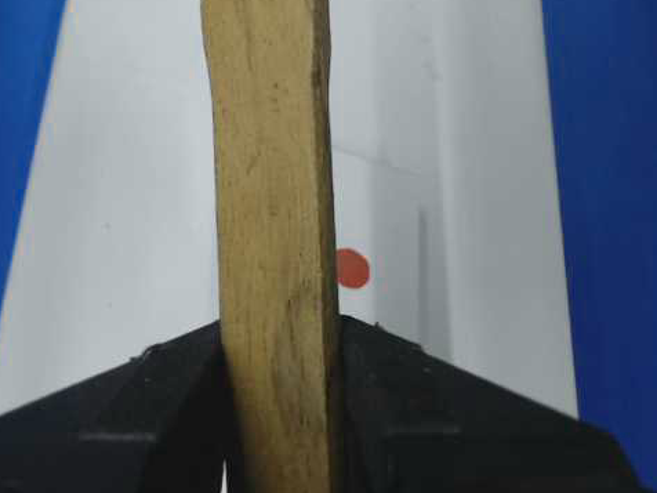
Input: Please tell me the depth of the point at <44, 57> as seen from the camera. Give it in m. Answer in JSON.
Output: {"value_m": 0.312}
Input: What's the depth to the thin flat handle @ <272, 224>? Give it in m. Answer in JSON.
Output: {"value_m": 0.129}
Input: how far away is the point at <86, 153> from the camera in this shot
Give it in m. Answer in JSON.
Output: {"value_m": 0.303}
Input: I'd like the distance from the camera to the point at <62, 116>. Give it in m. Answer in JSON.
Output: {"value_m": 0.304}
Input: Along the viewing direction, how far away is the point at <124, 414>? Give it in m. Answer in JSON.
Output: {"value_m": 0.090}
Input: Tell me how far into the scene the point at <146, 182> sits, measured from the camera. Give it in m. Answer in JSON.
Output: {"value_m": 0.308}
